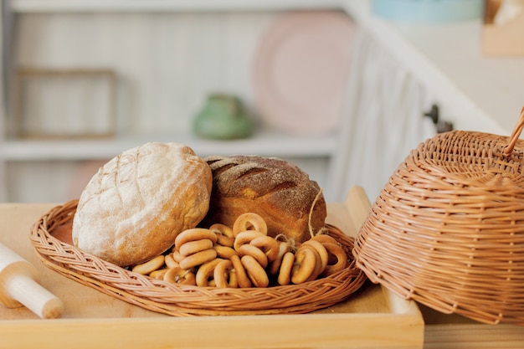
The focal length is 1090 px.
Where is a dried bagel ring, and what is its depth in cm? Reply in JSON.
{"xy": [194, 236], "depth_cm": 127.0}
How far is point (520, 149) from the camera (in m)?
1.258
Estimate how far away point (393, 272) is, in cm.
119.4
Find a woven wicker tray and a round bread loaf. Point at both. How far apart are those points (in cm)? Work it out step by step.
Woven wicker tray: at (187, 293), depth ≈ 122.6 cm
Round bread loaf: at (142, 202), depth ≈ 130.9 cm
Gap across the image ≈ 11.6 cm
Depth gap = 130.9 - 122.6 = 8.3 cm
Distance = √(gap across the image² + depth gap²) = √(11.6² + 8.3²) = 14.3 cm
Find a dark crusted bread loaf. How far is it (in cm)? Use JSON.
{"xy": [265, 194], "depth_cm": 137.5}
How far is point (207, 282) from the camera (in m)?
1.266
